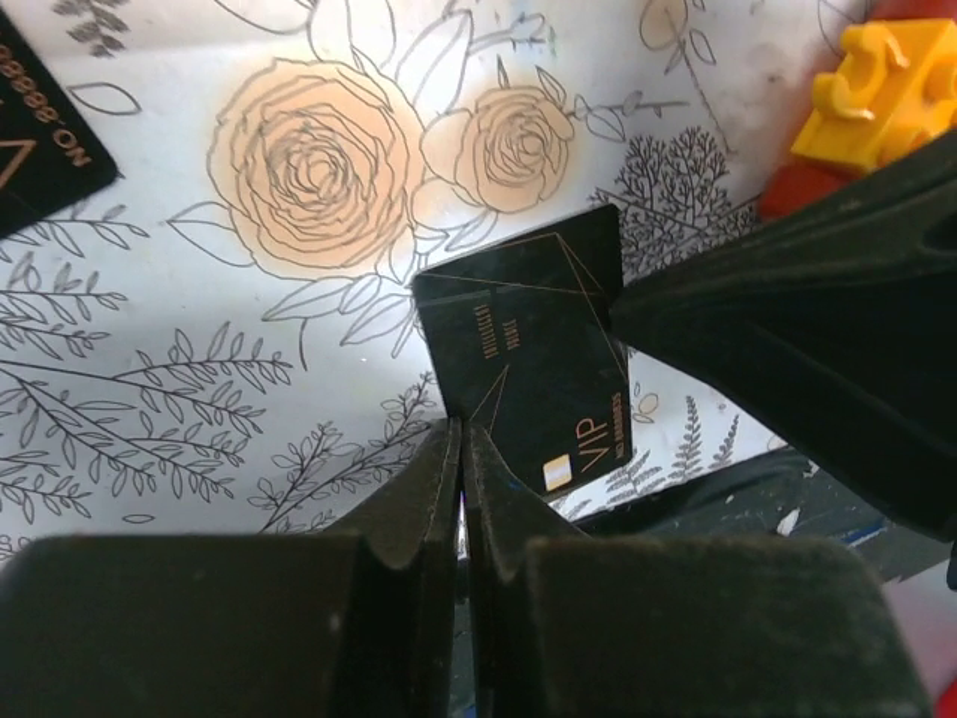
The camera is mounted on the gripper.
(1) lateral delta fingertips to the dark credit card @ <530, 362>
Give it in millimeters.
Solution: right 18 millimeters
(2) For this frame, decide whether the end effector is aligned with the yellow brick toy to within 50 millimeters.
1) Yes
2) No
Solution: 2
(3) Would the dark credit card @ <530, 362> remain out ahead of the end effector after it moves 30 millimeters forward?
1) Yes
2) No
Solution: 2
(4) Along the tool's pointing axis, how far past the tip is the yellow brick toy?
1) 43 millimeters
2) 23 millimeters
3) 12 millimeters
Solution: 1
